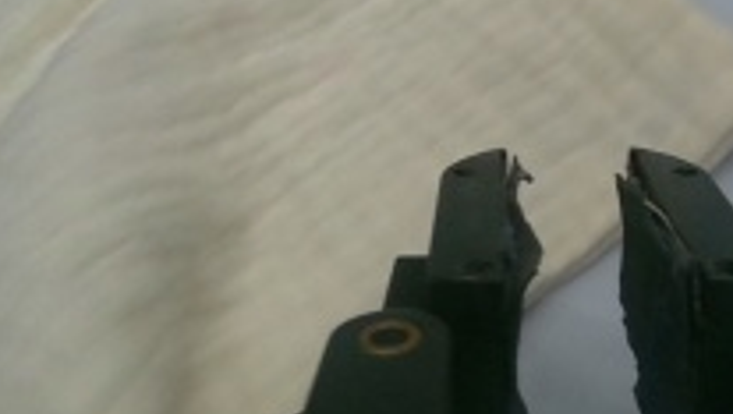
which one closer to camera, the point at (671, 83) or the point at (132, 157)? -> point at (671, 83)
The point at (192, 284): more than 7 centimeters from the lens or not? -> Yep
Depth estimate for the point at (578, 267), please. Answer in centimetres. Just the number. -> 14.1
what depth is the point at (111, 192) at
Answer in centimetres. Just the number. -> 17.8
What's the length of the vector from the point at (210, 224) to the point at (671, 83)? Answer in centimetres. Just the number. -> 10.0
Is the point at (189, 309) less than 10 centimeters from the camera? -> Nope
Does the point at (210, 224) fall at a range of less than 30 centimeters from the camera? -> Yep
